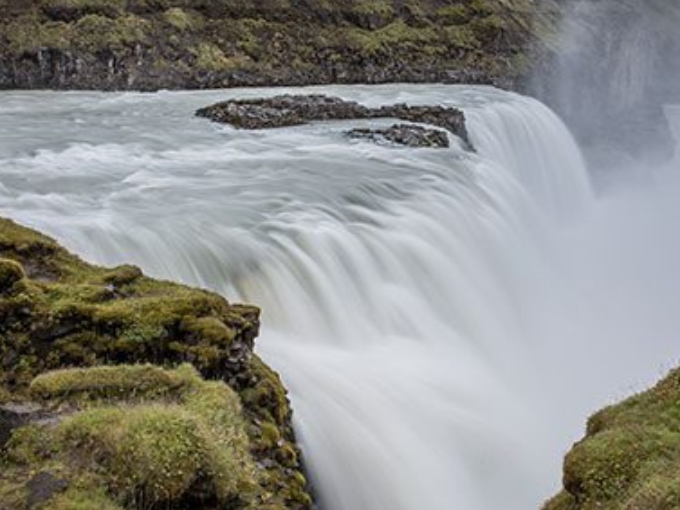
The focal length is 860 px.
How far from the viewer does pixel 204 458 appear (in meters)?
10.0

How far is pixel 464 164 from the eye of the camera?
41.1 m

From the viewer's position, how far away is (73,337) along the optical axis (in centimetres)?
1368

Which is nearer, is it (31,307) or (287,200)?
(31,307)

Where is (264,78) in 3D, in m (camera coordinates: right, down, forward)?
(-6.68, -15.54, 74.71)

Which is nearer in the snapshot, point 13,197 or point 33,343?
point 33,343

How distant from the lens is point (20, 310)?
1407 cm

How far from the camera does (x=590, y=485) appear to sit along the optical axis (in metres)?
11.5

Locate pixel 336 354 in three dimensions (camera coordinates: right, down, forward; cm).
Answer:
(-9, 223, 1963)

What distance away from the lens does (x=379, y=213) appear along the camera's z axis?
2942cm

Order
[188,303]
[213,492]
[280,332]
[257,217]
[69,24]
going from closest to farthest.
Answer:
[213,492], [188,303], [280,332], [257,217], [69,24]

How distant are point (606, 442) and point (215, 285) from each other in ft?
36.5

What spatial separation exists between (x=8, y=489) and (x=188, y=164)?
89.4 feet

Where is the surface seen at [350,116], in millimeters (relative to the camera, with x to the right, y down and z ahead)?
(626, -8347, 51195)

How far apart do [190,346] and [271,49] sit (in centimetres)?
6751

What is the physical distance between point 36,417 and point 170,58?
6447 centimetres

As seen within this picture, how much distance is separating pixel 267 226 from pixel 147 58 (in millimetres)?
49501

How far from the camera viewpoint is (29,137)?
40.3m

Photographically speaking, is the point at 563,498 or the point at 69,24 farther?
the point at 69,24

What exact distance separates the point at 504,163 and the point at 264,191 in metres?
26.6

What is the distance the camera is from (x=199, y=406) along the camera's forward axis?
37.9 ft

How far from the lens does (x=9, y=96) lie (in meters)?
59.6

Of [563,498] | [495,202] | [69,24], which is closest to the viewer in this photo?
[563,498]
